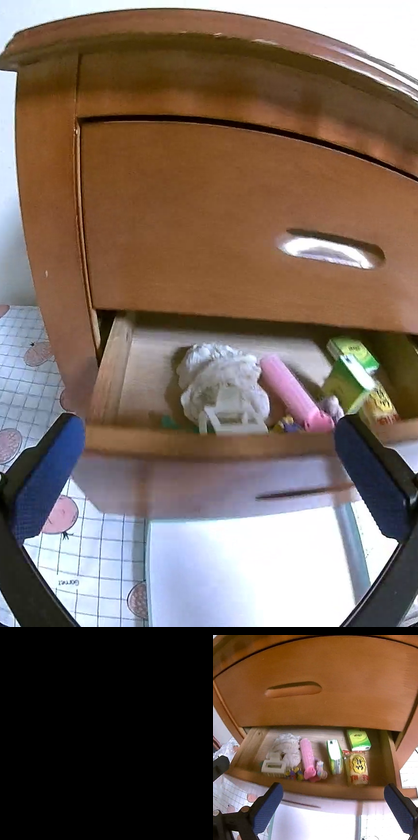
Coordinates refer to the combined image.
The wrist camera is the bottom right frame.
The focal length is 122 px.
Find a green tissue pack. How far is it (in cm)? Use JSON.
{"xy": [358, 740], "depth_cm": 28.5}
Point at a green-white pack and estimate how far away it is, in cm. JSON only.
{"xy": [334, 758], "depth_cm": 20.9}
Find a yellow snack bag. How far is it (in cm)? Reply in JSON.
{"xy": [357, 768], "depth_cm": 23.3}
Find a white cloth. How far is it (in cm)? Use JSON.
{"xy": [289, 746], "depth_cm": 26.3}
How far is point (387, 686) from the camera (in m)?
0.135
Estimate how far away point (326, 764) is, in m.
0.275
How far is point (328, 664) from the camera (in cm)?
12.6
